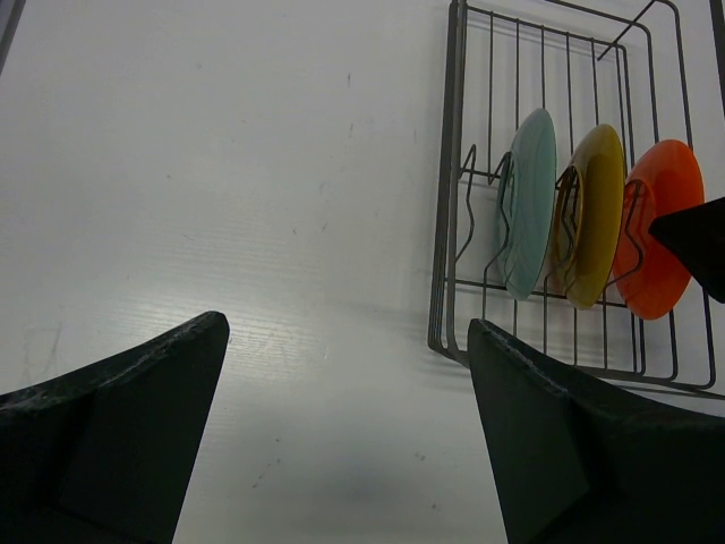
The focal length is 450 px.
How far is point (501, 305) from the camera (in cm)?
41.2
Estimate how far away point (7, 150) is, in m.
0.36
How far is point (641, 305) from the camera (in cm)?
35.8
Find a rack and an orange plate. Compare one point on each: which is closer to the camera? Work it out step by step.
Rack: at (459, 175), depth ≈ 43.6 cm
Orange plate: at (665, 180), depth ≈ 33.7 cm
Comparison: 33.7 < 43.6
Answer: orange plate
